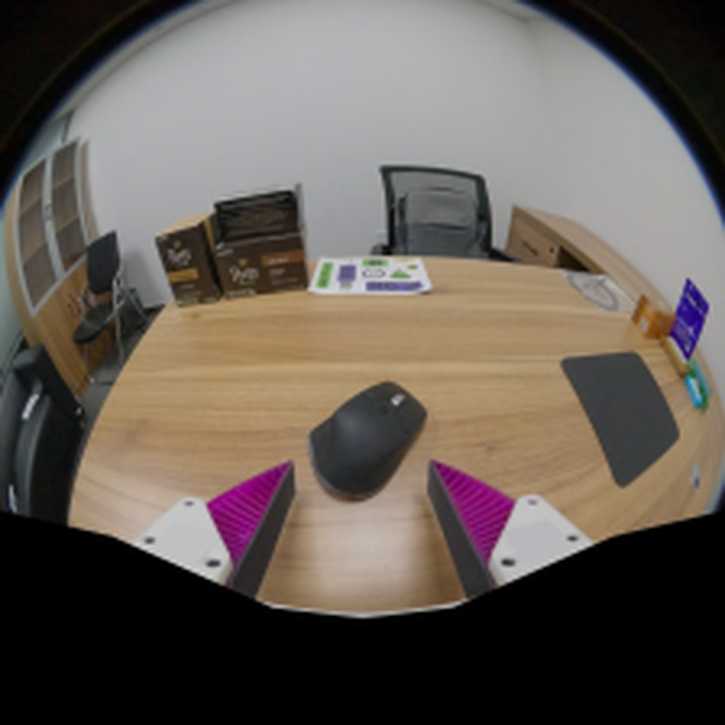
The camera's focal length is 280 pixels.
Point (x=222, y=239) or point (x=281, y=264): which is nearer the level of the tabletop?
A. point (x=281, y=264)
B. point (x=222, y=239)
A. point (x=281, y=264)
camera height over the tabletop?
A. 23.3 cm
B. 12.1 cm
A. 23.3 cm
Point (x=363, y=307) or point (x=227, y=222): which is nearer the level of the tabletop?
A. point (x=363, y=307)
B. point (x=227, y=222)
A. point (x=363, y=307)
